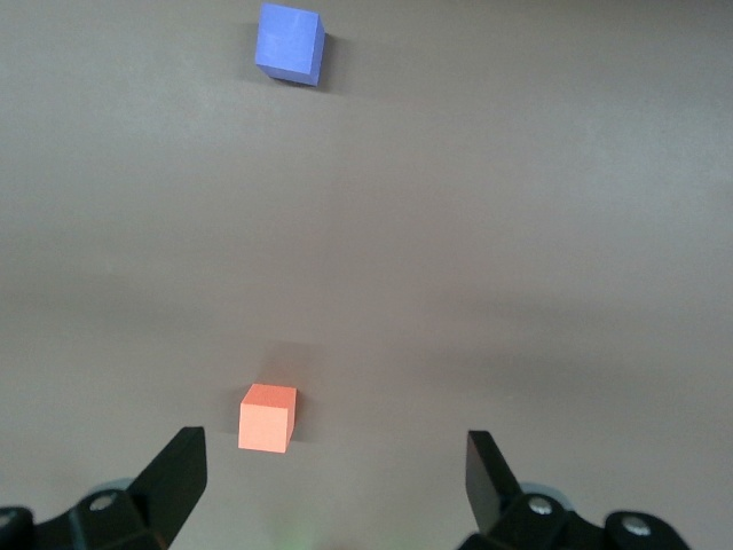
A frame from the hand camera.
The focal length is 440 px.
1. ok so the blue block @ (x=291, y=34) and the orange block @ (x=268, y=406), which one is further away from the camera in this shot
The orange block
